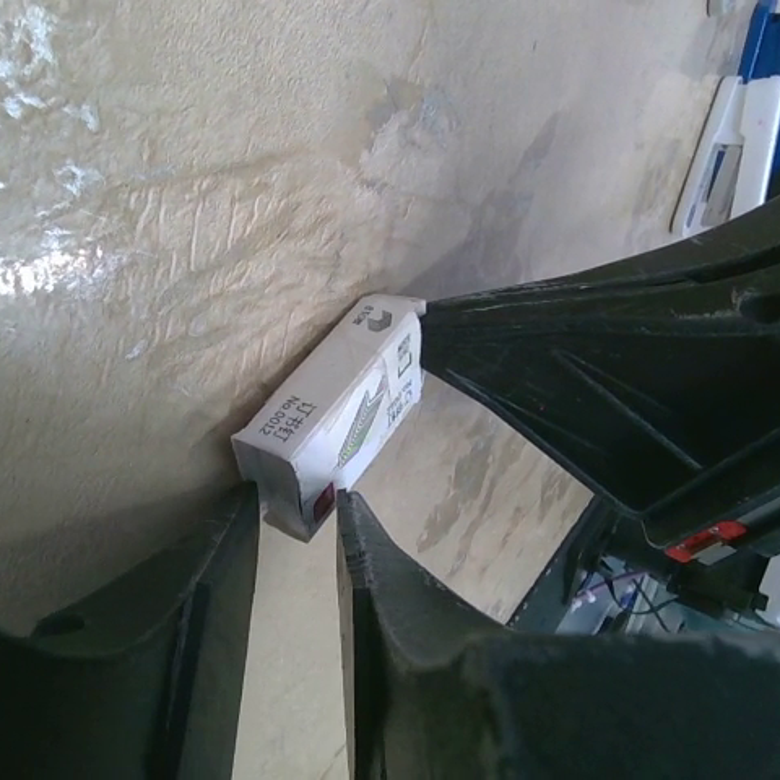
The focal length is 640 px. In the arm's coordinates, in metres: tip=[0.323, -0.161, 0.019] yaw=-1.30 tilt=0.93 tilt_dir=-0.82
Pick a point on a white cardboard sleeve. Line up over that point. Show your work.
White cardboard sleeve: pixel (322, 429)
Spot straight below the gripper: (295, 499)
Offset right in the image ≈ 0.001 m
Offset up in the image ≈ 0.022 m
Image right, in the arm's axes = (cos(yaw), sin(yaw)) = (cos(-1.30), sin(-1.30)) = (0.267, -0.964)
Image up, in the arm's axes = (-sin(yaw), cos(yaw)) = (0.964, 0.267)
Move = offset right · image right + offset up · image up = 0.001 · (0.267, -0.964) + 0.022 · (0.964, 0.267) = (0.021, 0.005) m
Target = tip + move = (0.323, -0.161) + (0.021, 0.005) = (0.344, -0.156) m
Distance to move = √(0.021² + 0.005²) = 0.022 m
Lined up before the move (within 0.02 m)? 0.022 ≥ 0.02, so no
